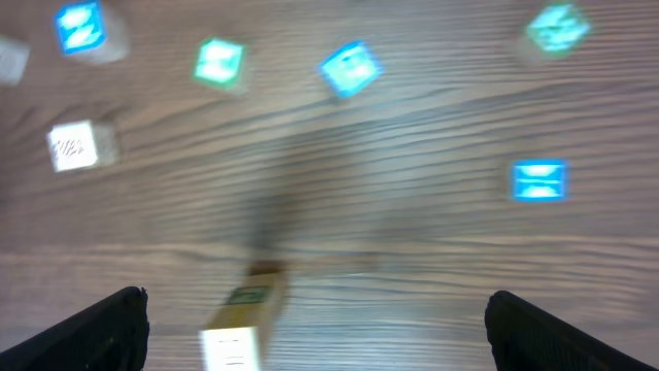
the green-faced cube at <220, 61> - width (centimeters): 3
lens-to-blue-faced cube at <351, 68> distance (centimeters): 23
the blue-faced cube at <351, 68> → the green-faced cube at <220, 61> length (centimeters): 9
